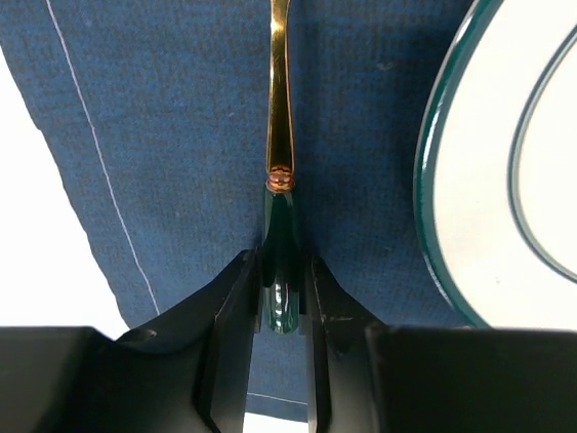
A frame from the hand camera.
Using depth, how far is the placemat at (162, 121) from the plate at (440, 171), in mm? 84 millimeters
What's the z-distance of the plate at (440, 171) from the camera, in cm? 11.0 centimeters
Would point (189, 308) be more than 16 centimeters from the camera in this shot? no
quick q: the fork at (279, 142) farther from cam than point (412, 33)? yes
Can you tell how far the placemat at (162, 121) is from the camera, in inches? 4.9 inches
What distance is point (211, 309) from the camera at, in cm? 9.2 centimeters
